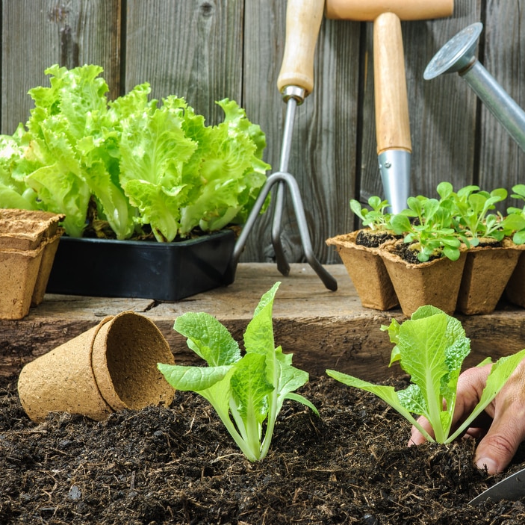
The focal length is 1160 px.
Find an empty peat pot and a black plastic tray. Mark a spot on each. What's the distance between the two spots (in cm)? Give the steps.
Empty peat pot: pixel (100, 371), depth: about 85.4 cm
Black plastic tray: pixel (143, 267), depth: about 101.5 cm
Difference across the image: about 7.6 cm
Depth difference = 101.5 - 85.4 = 16.1 cm
Total distance = sqrt(difference across the image^2 + depth difference^2) = sqrt(7.6^2 + 16.1^2) = 17.8 cm
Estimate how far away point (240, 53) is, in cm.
121.8
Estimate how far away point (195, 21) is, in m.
1.205
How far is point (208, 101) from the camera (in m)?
1.232
